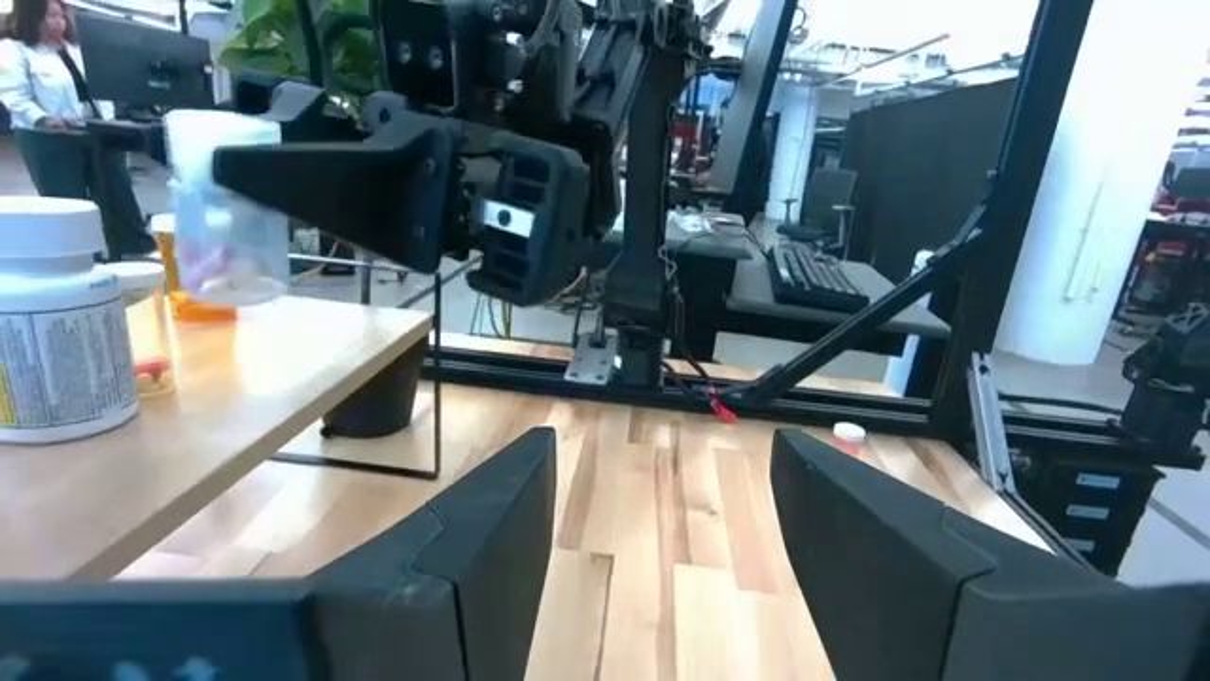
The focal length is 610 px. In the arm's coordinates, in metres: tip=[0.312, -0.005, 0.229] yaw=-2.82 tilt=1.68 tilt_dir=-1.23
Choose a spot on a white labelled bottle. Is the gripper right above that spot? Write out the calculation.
White labelled bottle: at (55, 324)
Going straight down, the gripper lands: below the picture
Error right in the picture ≈ -0.224 m
Error up in the picture ≈ 0.125 m
Picture right, in the arm's axes = (cos(yaw), sin(yaw)) = (cos(-2.82), sin(-2.82)) = (-0.949, -0.316)
Picture up, in the arm's axes = (-sin(yaw), cos(yaw)) = (0.316, -0.949)
Move = error right × picture right + error up × picture up = -0.224 × (-0.949, -0.316) + 0.125 × (0.316, -0.949) = (0.252, -0.048) m
New position = tip + move = (0.312, -0.005) + (0.252, -0.048) = (0.564, -0.053) m
Length of the move = √(0.252² + (-0.048)²) = 0.257 m
Lined up (within 0.02 m)? 0.257 ≥ 0.02, so no
